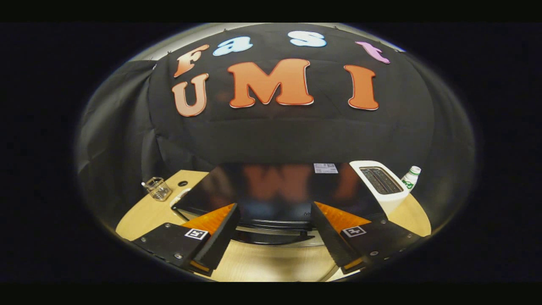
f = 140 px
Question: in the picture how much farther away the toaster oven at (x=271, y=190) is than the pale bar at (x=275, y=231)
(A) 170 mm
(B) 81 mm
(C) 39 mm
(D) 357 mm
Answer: B

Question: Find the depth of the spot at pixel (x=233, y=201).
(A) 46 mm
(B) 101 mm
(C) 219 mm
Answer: C

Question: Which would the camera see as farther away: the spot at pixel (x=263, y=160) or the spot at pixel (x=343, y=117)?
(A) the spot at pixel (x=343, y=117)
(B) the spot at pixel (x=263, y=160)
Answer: B

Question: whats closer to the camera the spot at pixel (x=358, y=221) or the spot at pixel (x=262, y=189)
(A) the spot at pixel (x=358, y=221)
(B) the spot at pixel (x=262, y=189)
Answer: A

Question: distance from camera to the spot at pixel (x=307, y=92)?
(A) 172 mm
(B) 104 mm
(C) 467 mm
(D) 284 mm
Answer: C

